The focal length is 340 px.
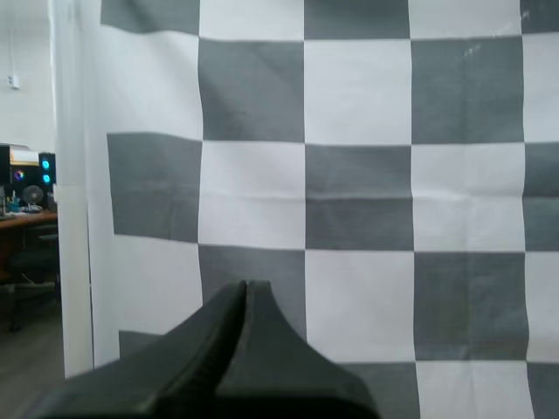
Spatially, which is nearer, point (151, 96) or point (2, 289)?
point (151, 96)

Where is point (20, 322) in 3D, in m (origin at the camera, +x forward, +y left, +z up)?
(2.540, 2.003, -0.861)

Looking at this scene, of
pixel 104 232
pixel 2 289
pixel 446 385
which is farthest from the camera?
pixel 2 289

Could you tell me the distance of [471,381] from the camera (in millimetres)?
473

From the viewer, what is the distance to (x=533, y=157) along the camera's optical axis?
475mm

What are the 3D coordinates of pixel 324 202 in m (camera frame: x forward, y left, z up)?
(0.496, -0.056, 0.010)

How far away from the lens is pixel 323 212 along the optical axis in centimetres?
49.6

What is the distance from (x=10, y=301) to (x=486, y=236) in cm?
363.9

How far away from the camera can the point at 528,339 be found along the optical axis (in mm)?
472

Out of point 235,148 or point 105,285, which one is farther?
point 105,285

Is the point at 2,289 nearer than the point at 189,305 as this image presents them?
No

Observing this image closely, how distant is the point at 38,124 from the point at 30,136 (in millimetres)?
157

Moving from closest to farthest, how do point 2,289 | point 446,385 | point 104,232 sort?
1. point 446,385
2. point 104,232
3. point 2,289

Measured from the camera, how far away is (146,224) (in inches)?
20.17

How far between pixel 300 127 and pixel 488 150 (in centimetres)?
27.2

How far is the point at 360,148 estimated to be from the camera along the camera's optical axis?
1.634 feet

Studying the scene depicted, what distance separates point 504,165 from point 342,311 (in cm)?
31.2

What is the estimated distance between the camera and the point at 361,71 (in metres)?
0.50

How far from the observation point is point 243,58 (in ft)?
1.65

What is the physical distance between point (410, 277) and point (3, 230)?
3154 millimetres

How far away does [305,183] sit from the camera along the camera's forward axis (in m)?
0.50

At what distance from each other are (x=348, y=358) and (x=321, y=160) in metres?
0.29

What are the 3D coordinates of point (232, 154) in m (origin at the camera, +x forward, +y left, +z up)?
(0.498, 0.077, 0.079)
